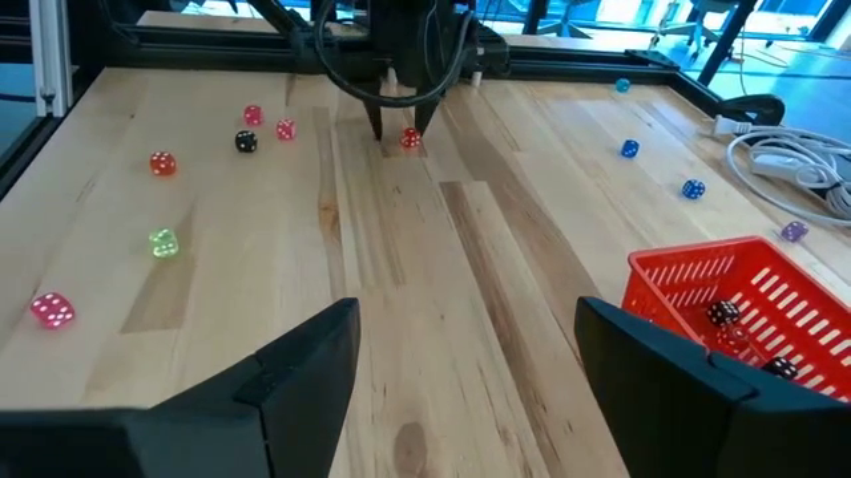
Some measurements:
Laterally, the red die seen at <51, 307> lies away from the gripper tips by two hundred fifteen millimetres left.
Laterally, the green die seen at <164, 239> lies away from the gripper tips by one hundred eighty-six millimetres left.
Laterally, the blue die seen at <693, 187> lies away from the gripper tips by two hundred thirty-seven millimetres right.
